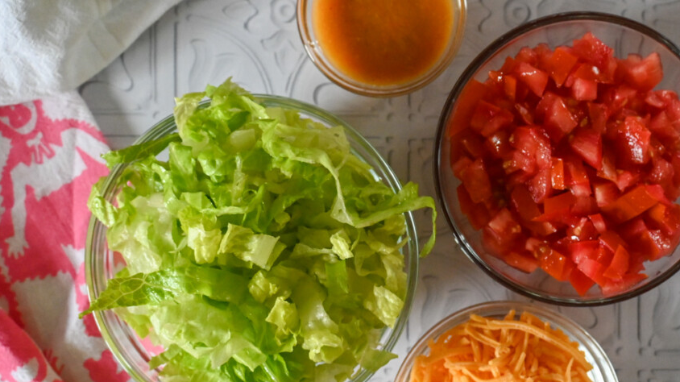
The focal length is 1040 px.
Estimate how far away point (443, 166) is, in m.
0.511
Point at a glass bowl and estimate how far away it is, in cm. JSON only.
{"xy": [147, 350], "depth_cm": 52.2}
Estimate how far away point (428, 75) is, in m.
0.523
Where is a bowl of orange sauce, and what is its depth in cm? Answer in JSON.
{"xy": [381, 12], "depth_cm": 52.8}
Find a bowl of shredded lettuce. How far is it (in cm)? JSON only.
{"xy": [253, 261], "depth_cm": 43.2}
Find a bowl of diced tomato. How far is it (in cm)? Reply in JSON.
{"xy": [581, 158], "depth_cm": 48.7}
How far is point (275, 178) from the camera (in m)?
0.450
